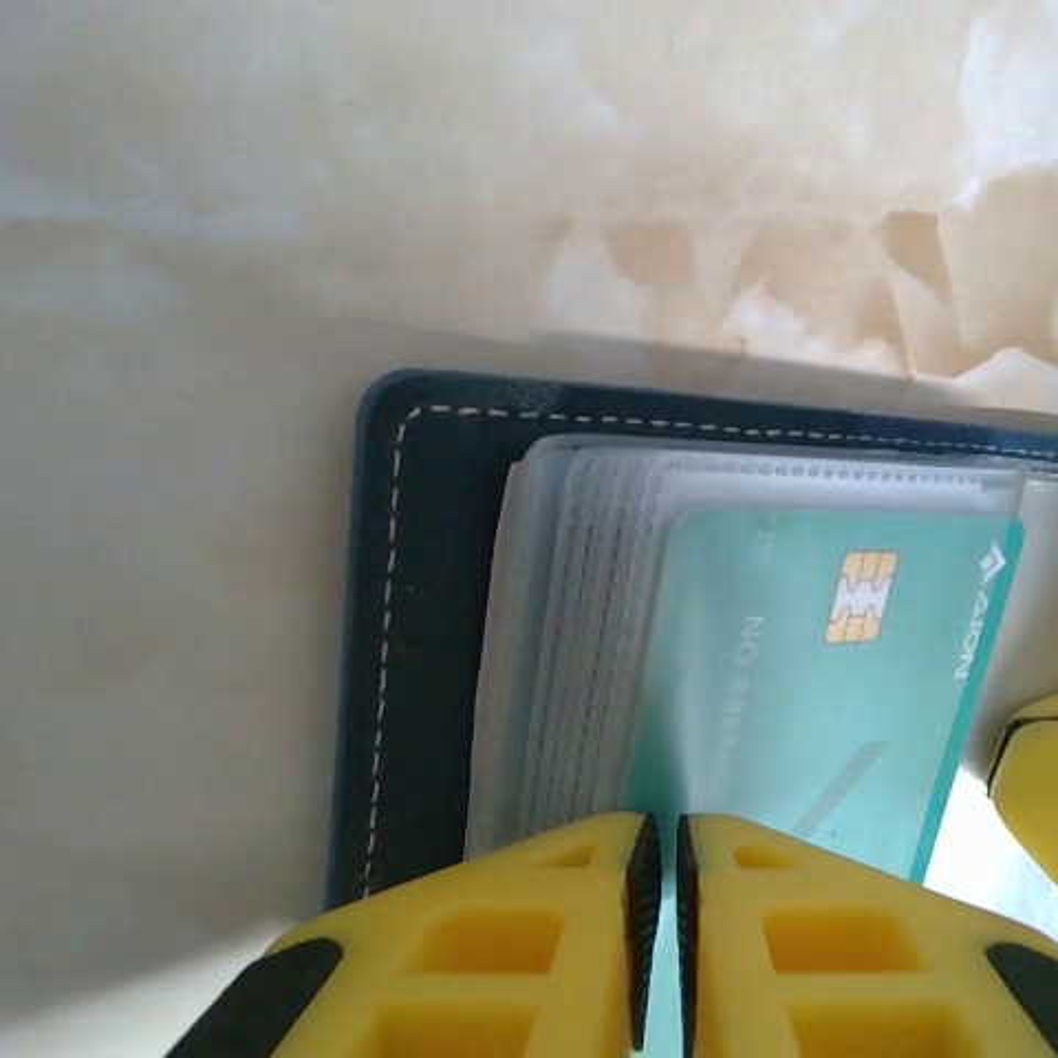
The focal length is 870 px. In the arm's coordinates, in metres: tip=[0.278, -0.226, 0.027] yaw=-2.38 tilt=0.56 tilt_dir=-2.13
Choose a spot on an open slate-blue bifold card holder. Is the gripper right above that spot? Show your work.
Open slate-blue bifold card holder: pixel (384, 640)
Spot straight below the gripper: (661, 850)
Error right in the picture ≈ -0.025 m
Error up in the picture ≈ 0.027 m
Picture right, in the arm's axes = (cos(yaw), sin(yaw)) = (cos(-2.38), sin(-2.38)) = (-0.724, -0.690)
Picture up, in the arm's axes = (-sin(yaw), cos(yaw)) = (0.690, -0.724)
Move = error right × picture right + error up × picture up = -0.025 × (-0.724, -0.690) + 0.027 × (0.690, -0.724) = (0.037, -0.002) m
New position = tip + move = (0.278, -0.226) + (0.037, -0.002) = (0.315, -0.228) m
Distance to move = √(0.037² + (-0.002)²) = 0.037 m
Lined up (within 0.02 m)? 0.037 ≥ 0.02, so no
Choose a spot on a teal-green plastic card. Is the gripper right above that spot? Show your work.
Teal-green plastic card: pixel (814, 684)
Spot straight below the gripper: (661, 850)
Error right in the picture ≈ 0.019 m
Error up in the picture ≈ 0.015 m
Picture right, in the arm's axes = (cos(yaw), sin(yaw)) = (cos(-2.38), sin(-2.38)) = (-0.724, -0.690)
Picture up, in the arm's axes = (-sin(yaw), cos(yaw)) = (0.690, -0.724)
Move = error right × picture right + error up × picture up = 0.019 × (-0.724, -0.690) + 0.015 × (0.690, -0.724) = (-0.003, -0.024) m
New position = tip + move = (0.278, -0.226) + (-0.003, -0.024) = (0.275, -0.250) m
Distance to move = √((-0.003)² + (-0.024)²) = 0.024 m
Lined up (within 0.02 m)? 0.024 ≥ 0.02, so no
